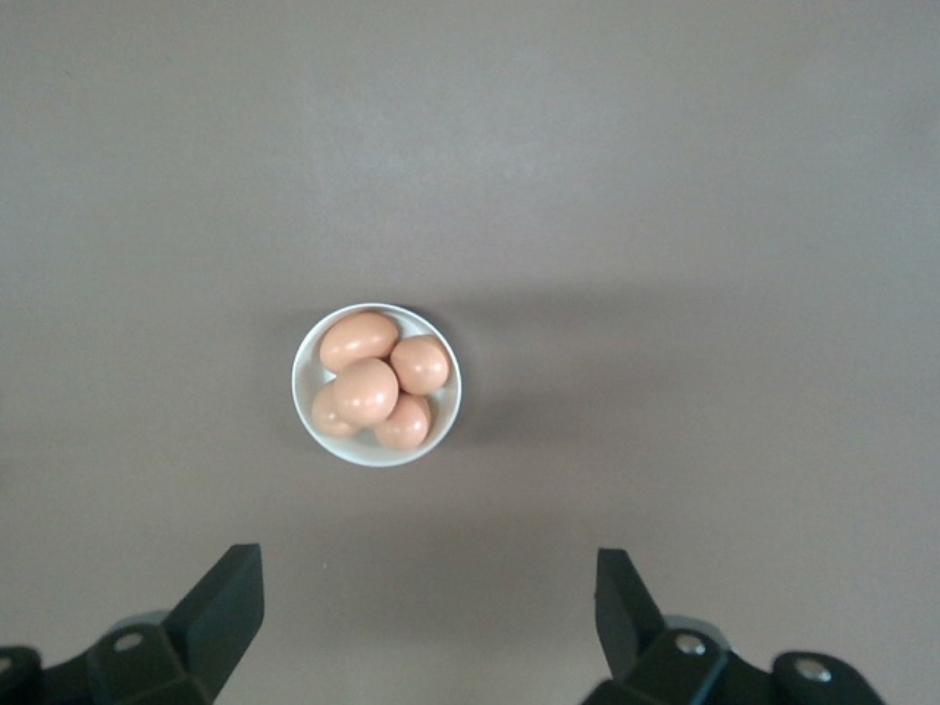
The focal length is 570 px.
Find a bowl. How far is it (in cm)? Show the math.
Position in the image: (360, 448)
Endpoints: (293, 384), (460, 384)
Size in pixels = 460 - 293 = 167 px
Real size ≈ 12.0 cm
Distance = focal length · real size / size in pixels = 570 · 12.0 / 167 = 41.0 cm
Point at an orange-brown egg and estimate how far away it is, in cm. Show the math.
Position in the image: (403, 432)
Endpoints: (388, 447), (425, 401)
Size in pixels = √((425 - 388)² + (447 - 401)²) = 59 px
Real size ≈ 4.1 cm
Distance = focal length · real size / size in pixels = 570 · 4.1 / 59 = 39.6 cm
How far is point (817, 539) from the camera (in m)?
0.47
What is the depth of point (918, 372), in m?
0.44
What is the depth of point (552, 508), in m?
0.47
